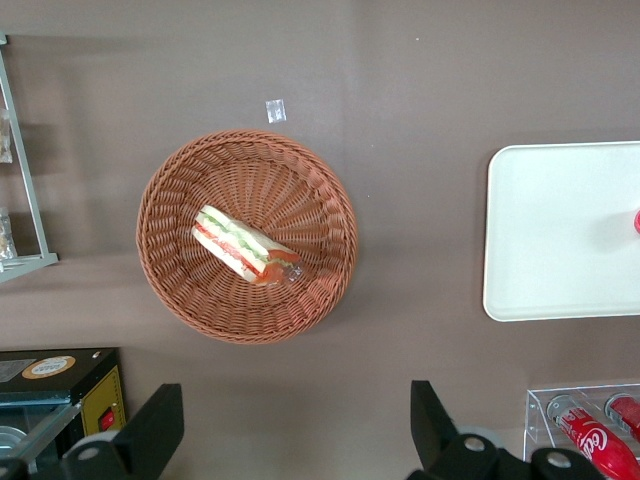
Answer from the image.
[request] I'm curious how wide the sandwich at pixel (x=244, y=245) is. Answer in a sentence.
[reply] The real-world width of the sandwich at pixel (x=244, y=245) is close to 0.058 m.
[request] Quick question, how long is the sandwich at pixel (x=244, y=245)? Answer in a sentence.
[reply] A ruler laid along the sandwich at pixel (x=244, y=245) would read about 0.162 m.
[request] Let's figure out how wide the basket at pixel (x=180, y=291) is. Answer in a sentence.
[reply] The true width of the basket at pixel (x=180, y=291) is 0.295 m.
[request] Range to the black box at pixel (x=61, y=391)? Answer in a sentence.
[reply] Along the camera's viewing axis, the black box at pixel (x=61, y=391) is 0.481 m out.
[request] Out of the basket at pixel (x=180, y=291) and the sandwich at pixel (x=244, y=245), which one is the farther away? Answer in a sentence.
[reply] When the basket at pixel (x=180, y=291) and the sandwich at pixel (x=244, y=245) are compared by camera distance, the farther is the basket.
